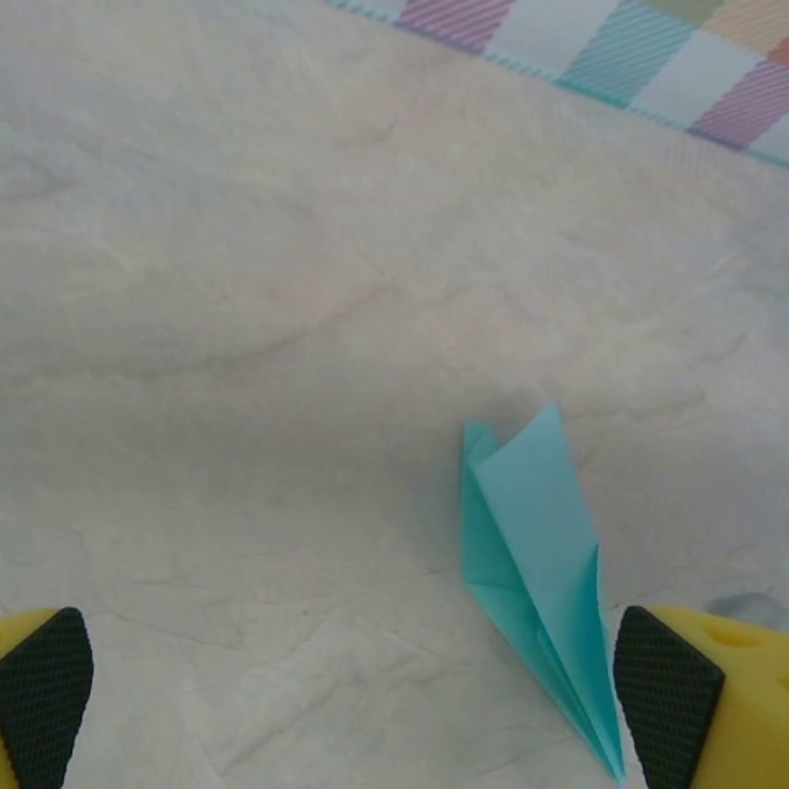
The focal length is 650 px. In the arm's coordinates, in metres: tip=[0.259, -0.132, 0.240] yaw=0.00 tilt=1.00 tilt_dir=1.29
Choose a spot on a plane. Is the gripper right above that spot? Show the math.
Plane: at (536, 559)
Where the gripper would land: (138, 703)
Offset right in the picture ≈ 0.205 m
Offset up in the picture ≈ 0.076 m
Picture right, in the arm's axes = (cos(yaw), sin(yaw)) = (cos(0.00), sin(0.00)) = (1.000, 0.000)
Picture up, in the arm's axes = (-sin(yaw), cos(yaw)) = (0.000, 1.000)
Move = offset right · picture right + offset up · picture up = 0.205 · (1.000, 0.000) + 0.076 · (0.000, 1.000) = (0.205, 0.076) m
Target = tip + move = (0.259, -0.132) + (0.205, 0.076) = (0.464, -0.056) m
Length of the move = √(0.205² + 0.076²) = 0.219 m
Lined up (within 0.02 m)? 0.219 ≥ 0.02, so no
